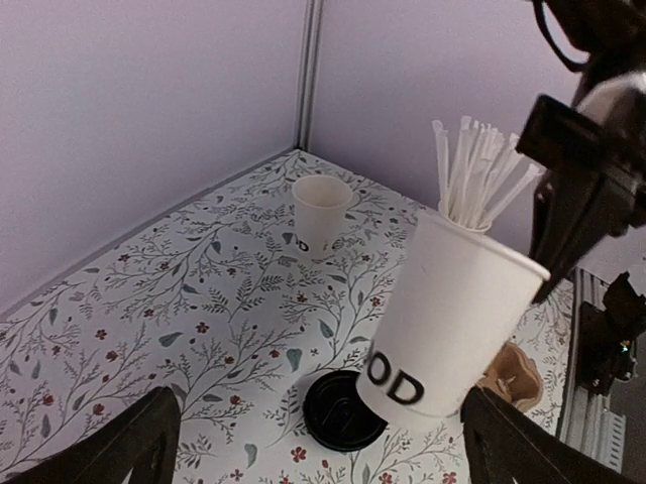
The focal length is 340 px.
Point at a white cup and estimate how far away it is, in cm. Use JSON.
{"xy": [317, 224], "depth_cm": 48.3}
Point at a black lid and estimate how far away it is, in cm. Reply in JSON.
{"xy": [339, 420], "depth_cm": 32.6}
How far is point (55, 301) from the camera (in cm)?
40.0
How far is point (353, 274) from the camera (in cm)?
52.5
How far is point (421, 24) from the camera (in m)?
0.566
